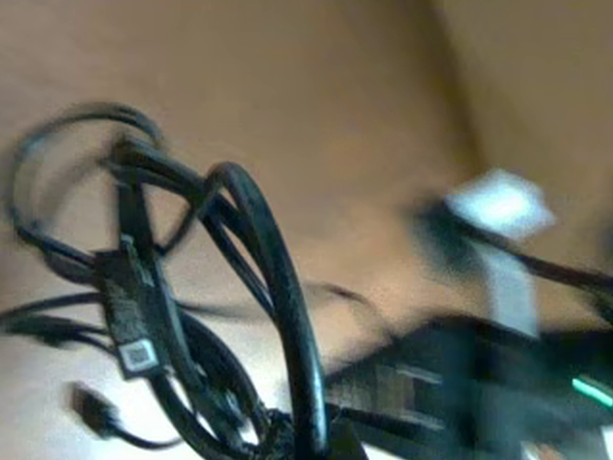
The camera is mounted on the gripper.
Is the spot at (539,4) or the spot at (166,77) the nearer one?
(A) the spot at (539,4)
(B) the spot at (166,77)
B

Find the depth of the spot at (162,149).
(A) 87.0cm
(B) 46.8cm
B

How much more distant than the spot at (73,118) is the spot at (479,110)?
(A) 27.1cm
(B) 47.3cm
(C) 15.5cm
B

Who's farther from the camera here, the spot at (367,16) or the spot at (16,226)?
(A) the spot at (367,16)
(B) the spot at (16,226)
A

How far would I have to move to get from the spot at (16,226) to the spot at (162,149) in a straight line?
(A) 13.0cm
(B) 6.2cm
A

